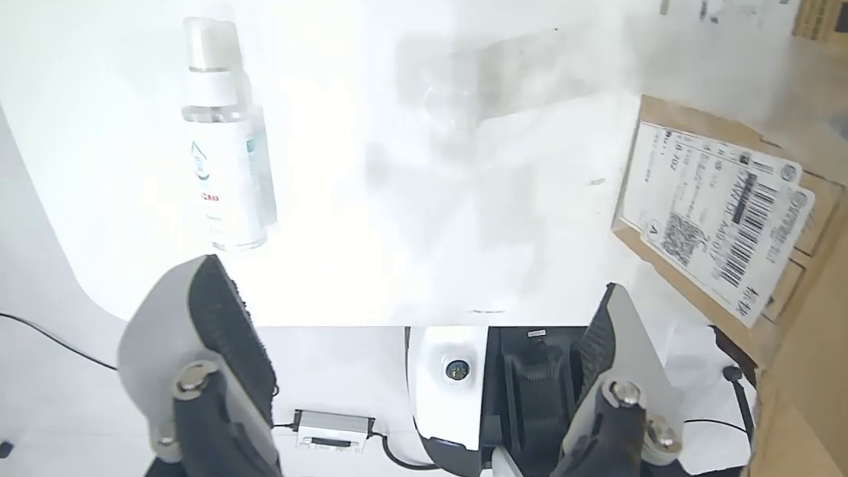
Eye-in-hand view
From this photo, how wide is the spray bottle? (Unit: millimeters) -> Around 39mm
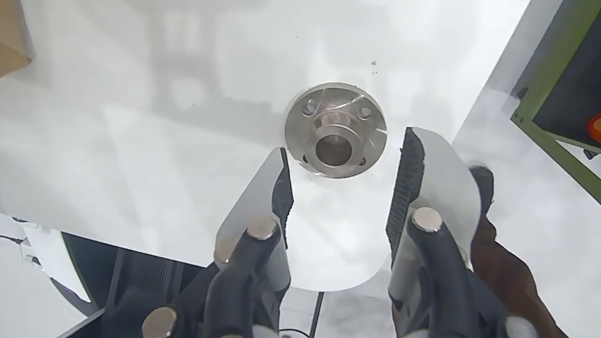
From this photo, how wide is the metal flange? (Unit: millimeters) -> Around 56mm
